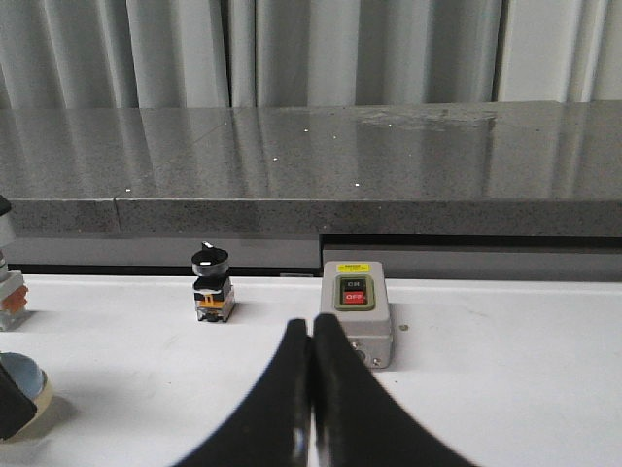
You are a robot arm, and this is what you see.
<question>Measure the straight-line distance from the point at (x=224, y=33) to the point at (x=369, y=184). Answer in cm.</question>
<answer>Roughly 68.5 centimetres.</answer>
<question>Can you measure the point at (x=172, y=397) to the point at (x=179, y=436)? Answer in cm.</question>
<answer>Roughly 4.1 centimetres.</answer>
<question>Taking 80 centimetres as the threshold, is the point at (x=52, y=341) beyond it from the camera?</question>
<answer>No.</answer>
<question>How far off is the point at (x=179, y=436) from whoever took this picture? Answer in cm.</question>
<answer>Roughly 34.2 centimetres.</answer>
